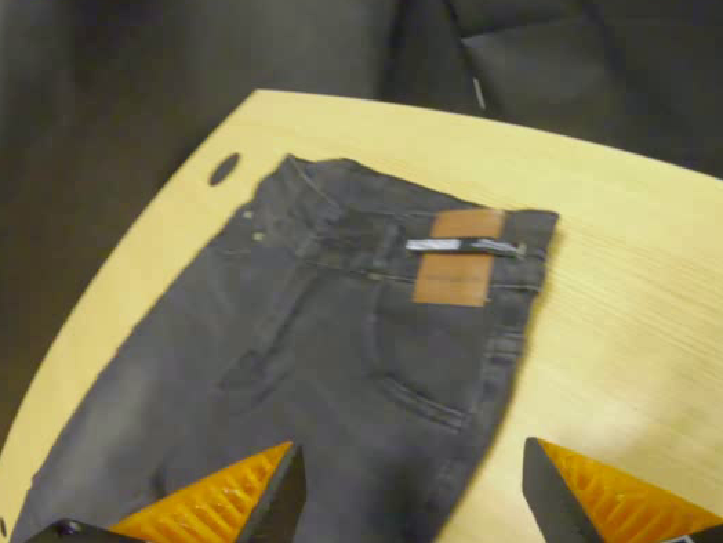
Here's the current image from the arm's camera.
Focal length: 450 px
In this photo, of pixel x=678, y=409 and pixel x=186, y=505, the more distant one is pixel x=678, y=409.
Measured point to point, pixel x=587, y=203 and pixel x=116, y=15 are 24.4 inches apart.
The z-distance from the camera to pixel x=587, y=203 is 8.7 inches.
